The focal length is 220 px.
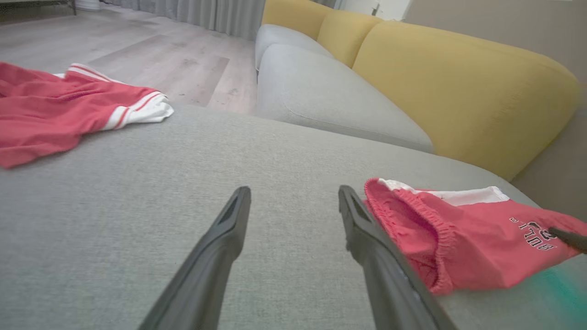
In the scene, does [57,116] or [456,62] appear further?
[456,62]

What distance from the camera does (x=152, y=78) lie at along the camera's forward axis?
131.4 cm

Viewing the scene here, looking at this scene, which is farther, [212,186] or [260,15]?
[260,15]

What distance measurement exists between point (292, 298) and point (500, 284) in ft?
0.693

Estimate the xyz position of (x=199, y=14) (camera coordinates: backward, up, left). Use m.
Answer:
(-2.987, 2.203, 1.294)

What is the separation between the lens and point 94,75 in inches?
11.84

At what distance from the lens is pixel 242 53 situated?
8.038 ft

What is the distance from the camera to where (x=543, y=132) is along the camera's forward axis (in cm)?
64.8

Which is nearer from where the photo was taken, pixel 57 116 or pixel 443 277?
pixel 443 277

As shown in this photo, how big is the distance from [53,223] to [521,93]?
0.957 metres

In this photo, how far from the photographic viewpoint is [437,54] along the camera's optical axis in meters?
0.853

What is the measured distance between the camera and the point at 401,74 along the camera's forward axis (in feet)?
3.393

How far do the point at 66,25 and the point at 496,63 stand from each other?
280.4 cm

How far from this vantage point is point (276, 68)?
0.937m

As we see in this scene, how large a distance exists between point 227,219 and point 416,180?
14.41 inches

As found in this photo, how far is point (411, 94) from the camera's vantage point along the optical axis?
950mm

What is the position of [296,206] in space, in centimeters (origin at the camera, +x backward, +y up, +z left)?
(-24.8, -3.5, -0.4)

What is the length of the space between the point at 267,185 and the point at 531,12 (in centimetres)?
128.3

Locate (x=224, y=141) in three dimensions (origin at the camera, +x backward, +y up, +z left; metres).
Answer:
(-0.313, 0.047, 0.097)

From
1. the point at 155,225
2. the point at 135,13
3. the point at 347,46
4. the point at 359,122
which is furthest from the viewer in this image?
the point at 135,13

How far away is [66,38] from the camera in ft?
4.772

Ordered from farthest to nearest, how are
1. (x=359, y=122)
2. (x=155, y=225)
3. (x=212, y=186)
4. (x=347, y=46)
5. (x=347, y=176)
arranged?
(x=347, y=46) → (x=359, y=122) → (x=347, y=176) → (x=212, y=186) → (x=155, y=225)

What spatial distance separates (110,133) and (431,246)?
380 mm
